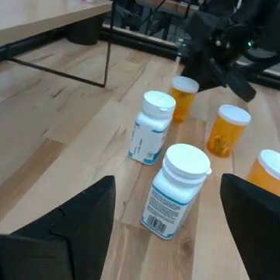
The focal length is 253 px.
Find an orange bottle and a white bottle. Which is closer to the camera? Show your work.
Orange bottle: pixel (228, 128), depth ≈ 34.7 cm
White bottle: pixel (177, 190), depth ≈ 21.2 cm
Comparison: 21.2 < 34.7
Closer to the camera: white bottle
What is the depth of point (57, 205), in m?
0.25
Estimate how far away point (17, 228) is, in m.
0.22
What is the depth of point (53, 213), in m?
0.07
